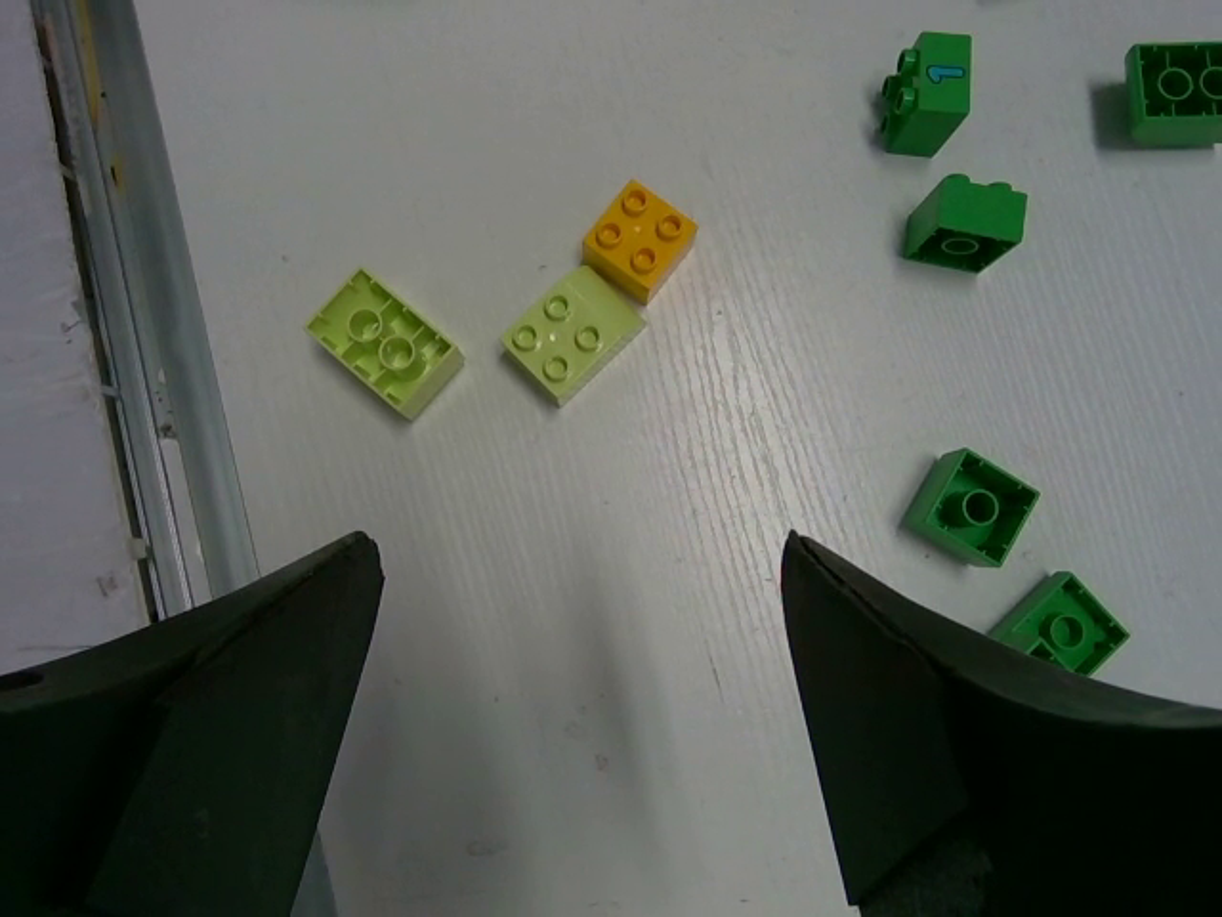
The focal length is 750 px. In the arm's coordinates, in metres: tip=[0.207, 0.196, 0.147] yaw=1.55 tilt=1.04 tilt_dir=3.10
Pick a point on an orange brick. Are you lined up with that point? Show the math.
Orange brick: pixel (642, 239)
Spot straight below the gripper: (582, 567)
Error right in the image ≈ 0.021 m
Error up in the image ≈ 0.120 m
Image right, in the arm's axes = (cos(yaw), sin(yaw)) = (cos(1.55), sin(1.55)) = (0.021, 1.000)
Image up, in the arm's axes = (-sin(yaw), cos(yaw)) = (-1.000, 0.021)
Move = error right × image right + error up × image up = 0.021 × (0.021, 1.000) + 0.120 × (-1.000, 0.021) = (-0.120, 0.024) m
Goal = tip + move = (0.207, 0.196) + (-0.120, 0.024) = (0.087, 0.220) m
Length of the move = √((-0.120)² + 0.024²) = 0.122 m
Lined up (within 0.02 m)? 0.122 ≥ 0.02, so no
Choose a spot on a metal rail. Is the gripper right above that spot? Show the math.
Metal rail: pixel (134, 327)
Spot straight below the gripper: (582, 567)
Error right in the image ≈ -0.187 m
Error up in the image ≈ 0.096 m
Image right, in the arm's axes = (cos(yaw), sin(yaw)) = (cos(1.55), sin(1.55)) = (0.021, 1.000)
Image up, in the arm's axes = (-sin(yaw), cos(yaw)) = (-1.000, 0.021)
Move = error right × image right + error up × image up = -0.187 × (0.021, 1.000) + 0.096 × (-1.000, 0.021) = (-0.100, -0.185) m
Goal = tip + move = (0.207, 0.196) + (-0.100, -0.185) = (0.107, 0.011) m
Length of the move = √((-0.100)² + (-0.185)²) = 0.210 m
Lined up (within 0.02 m)? 0.210 ≥ 0.02, so no
